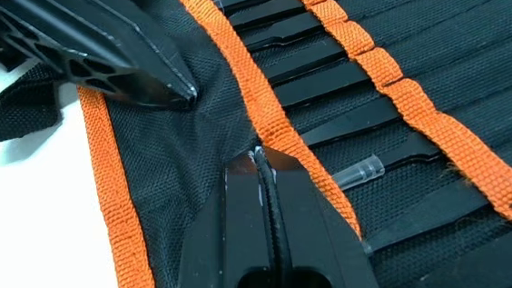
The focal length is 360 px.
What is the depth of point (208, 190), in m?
0.10
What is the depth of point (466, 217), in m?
0.09
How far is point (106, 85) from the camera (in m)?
0.12
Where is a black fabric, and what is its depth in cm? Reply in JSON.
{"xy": [24, 109], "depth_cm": 12.6}
